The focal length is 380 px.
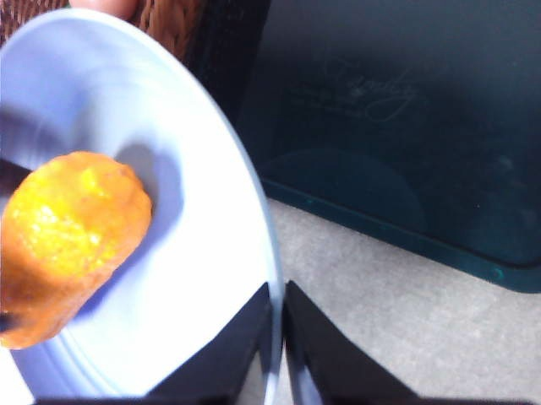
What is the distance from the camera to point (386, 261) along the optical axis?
226 mm

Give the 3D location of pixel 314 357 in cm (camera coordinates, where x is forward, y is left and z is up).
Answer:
(7.6, -0.7, -3.1)

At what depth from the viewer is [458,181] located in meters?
0.207

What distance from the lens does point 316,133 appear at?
0.249m

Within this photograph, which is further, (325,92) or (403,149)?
(325,92)

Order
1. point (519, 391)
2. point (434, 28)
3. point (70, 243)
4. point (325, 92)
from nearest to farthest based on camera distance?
point (70, 243), point (519, 391), point (434, 28), point (325, 92)

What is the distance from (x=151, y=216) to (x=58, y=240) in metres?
0.034

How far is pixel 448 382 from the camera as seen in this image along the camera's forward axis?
0.679 ft

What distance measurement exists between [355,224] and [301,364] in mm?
155

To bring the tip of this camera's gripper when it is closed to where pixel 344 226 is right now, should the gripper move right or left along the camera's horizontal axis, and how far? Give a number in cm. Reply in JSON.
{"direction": "right", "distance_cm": 4.1}

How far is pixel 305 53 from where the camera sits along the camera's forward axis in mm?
257

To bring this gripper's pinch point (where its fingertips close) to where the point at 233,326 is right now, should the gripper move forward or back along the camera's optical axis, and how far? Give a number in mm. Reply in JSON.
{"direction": "back", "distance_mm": 33}

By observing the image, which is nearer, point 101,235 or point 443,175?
point 101,235

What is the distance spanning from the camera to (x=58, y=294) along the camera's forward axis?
150 mm

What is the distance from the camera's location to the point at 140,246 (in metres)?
0.164

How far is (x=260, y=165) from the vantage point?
0.268 meters

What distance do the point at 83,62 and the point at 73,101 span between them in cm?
2.5

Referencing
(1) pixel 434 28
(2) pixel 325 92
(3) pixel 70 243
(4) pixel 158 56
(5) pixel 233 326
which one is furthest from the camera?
(2) pixel 325 92

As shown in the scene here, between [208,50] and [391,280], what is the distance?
217 millimetres

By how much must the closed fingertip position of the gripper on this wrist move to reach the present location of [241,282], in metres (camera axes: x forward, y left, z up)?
(0.011, 0.014, 0.001)

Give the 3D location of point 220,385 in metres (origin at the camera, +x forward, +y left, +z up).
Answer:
(0.068, 0.010, -0.033)

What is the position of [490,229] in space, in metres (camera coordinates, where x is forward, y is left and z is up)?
(0.199, -0.111, -0.014)

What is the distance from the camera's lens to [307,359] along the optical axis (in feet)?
0.255

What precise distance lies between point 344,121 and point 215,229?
5.32 inches

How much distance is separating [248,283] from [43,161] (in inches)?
4.72

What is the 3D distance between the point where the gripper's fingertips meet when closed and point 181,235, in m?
0.049
